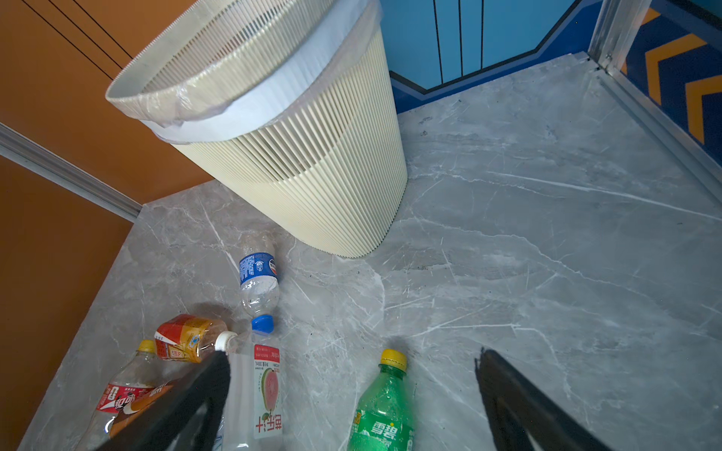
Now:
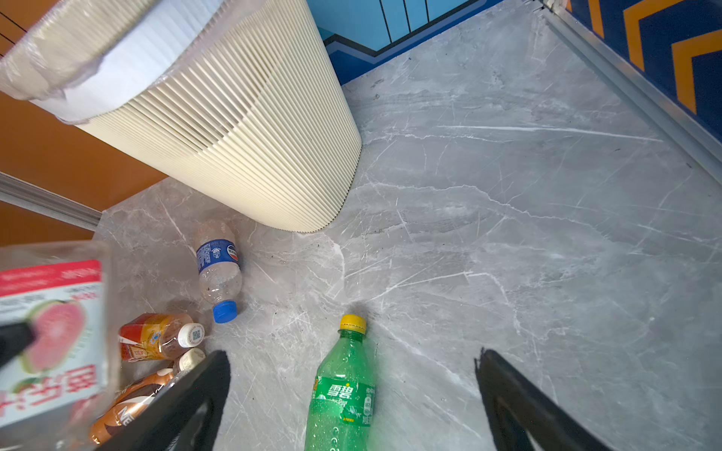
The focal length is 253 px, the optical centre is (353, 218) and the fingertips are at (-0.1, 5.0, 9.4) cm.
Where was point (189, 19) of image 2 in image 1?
[306, 74]
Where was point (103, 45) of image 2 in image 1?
[237, 93]
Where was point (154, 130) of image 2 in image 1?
[248, 160]
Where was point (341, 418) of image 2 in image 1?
out of view
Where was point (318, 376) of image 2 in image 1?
[361, 409]
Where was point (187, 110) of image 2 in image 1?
[283, 148]
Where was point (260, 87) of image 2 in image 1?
[342, 128]
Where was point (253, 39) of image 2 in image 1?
[345, 88]
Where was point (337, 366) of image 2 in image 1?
[380, 402]
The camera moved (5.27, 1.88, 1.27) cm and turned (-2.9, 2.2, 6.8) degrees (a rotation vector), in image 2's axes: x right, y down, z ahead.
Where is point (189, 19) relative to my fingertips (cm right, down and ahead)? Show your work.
Same point in image 1: (306, 74)
Lens distortion: small
Corrected for the turn = (306, 74) rotated by (2.9, -2.2, -6.8) degrees = (276, 63)
Parallax in x = 276 - 189 = 87 px
Pixels from centre = 276 - 353 = -77 px
Depth = (focal length * move right - pixels from centre * move ahead) / parallax = (253 * 5.27 - (-77) * 1.27) / 87 = (1333.31 - (-97.79)) / 87 = 1431.1 / 87 = 16.4 cm
Right of the camera ≈ -10.6 cm
Down from the camera ≈ -12.1 cm
From the fingertips = (right, down, depth) - fingertips = (-10.6, -12.1, 16.4) - (-0.1, 5.0, 9.4) = (-10.5, -17.1, 7.0) cm
Between the fingers? no
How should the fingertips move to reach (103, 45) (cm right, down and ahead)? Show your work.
Same point in image 1: (237, 93)
Lens distortion: small
Corrected for the turn = (237, 93) rotated by (2.9, -2.2, -6.8) degrees = (206, 90)
Parallax in x = 206 - 103 = 103 px
Pixels from centre = 206 - 353 = -147 px
Depth = (focal length * move right - pixels from centre * move ahead) / parallax = (253 * 5.27 - (-147) * 1.27) / 103 = (1333.31 - (-186.69)) / 103 = 1520 / 103 = 14.8 cm
Right of the camera ≈ -14.6 cm
Down from the camera ≈ -9.5 cm
From the fingertips = (right, down, depth) - fingertips = (-14.6, -9.5, 14.8) - (-0.1, 5.0, 9.4) = (-14.5, -14.5, 5.4) cm
Between the fingers? no
